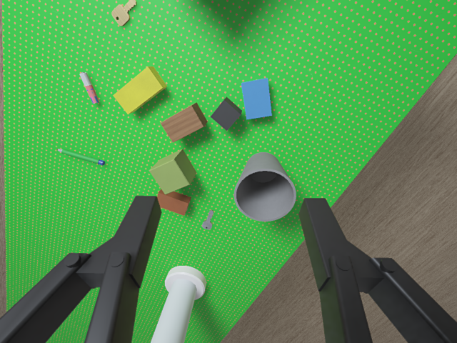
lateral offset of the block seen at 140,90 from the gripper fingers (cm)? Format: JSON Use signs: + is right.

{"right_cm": -13.1}

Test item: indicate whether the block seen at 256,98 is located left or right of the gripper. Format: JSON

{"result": "right"}

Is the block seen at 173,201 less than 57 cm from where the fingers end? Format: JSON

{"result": true}

